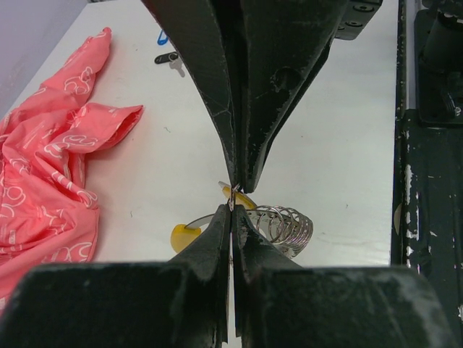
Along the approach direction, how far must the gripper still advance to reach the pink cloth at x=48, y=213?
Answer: Projected onto the approach axis, the distance from the fingertips to the pink cloth at x=48, y=213 comes to 10.2 centimeters.
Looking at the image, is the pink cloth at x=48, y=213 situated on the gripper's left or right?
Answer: The pink cloth at x=48, y=213 is positioned to the gripper's left.
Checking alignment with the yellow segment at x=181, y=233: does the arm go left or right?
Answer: Measured against the claw, the yellow segment at x=181, y=233 lies left.
